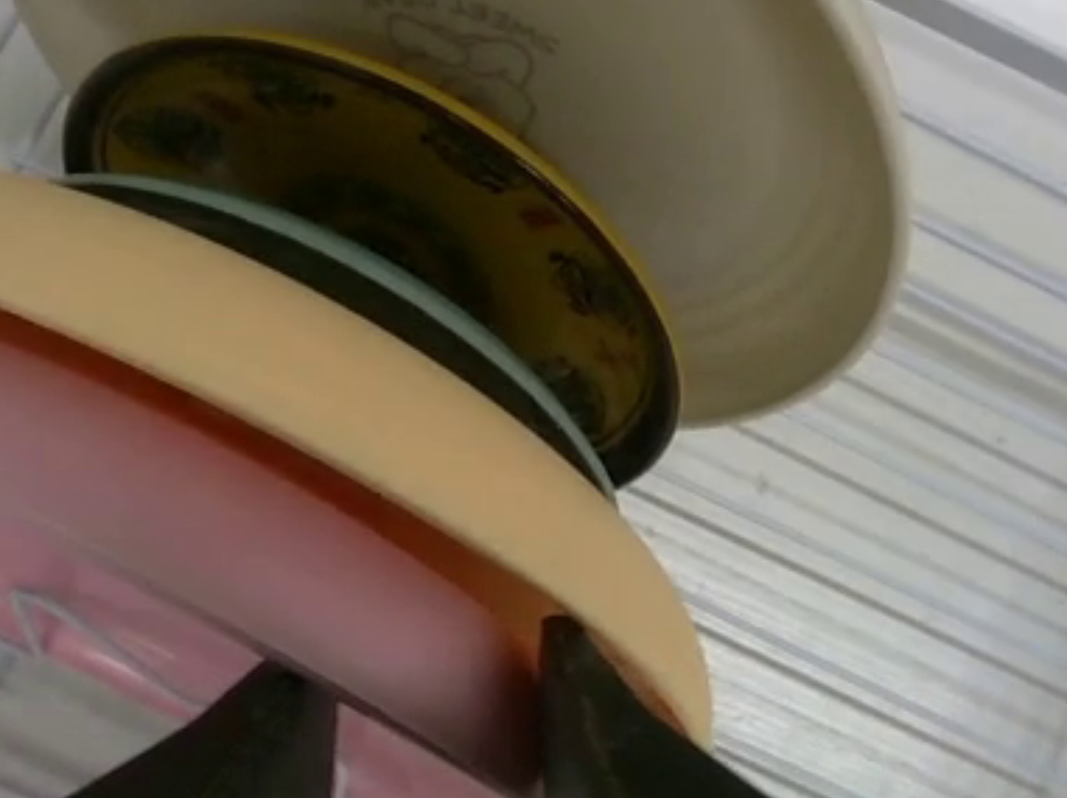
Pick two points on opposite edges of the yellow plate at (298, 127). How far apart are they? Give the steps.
Physical size ~ 12.5 cm
Edge pixels: (120, 54), (677, 372)
Apparent size = sqrt((677 - 120)**2 + (372 - 54)**2) = 641 px
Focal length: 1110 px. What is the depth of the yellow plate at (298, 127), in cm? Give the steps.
Distance = focal length * physical size / apparent size = 1110 * 12.5 / 641 = 21.6 cm
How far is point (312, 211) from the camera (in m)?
0.245
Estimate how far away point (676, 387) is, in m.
0.228
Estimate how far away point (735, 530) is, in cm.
32.9
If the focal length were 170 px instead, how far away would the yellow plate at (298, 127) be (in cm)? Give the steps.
Distance = focal length * physical size / apparent size = 170 * 12.5 / 641 = 3.3 cm
